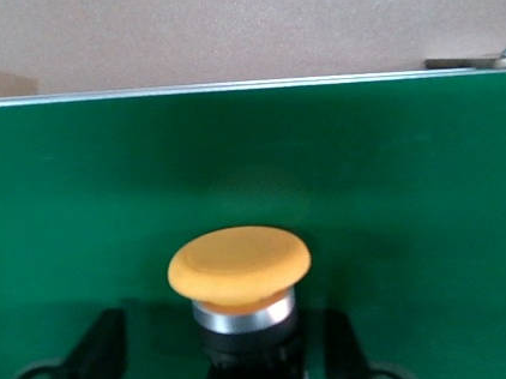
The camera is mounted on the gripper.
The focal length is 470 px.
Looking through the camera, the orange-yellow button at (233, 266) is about 12 cm away.
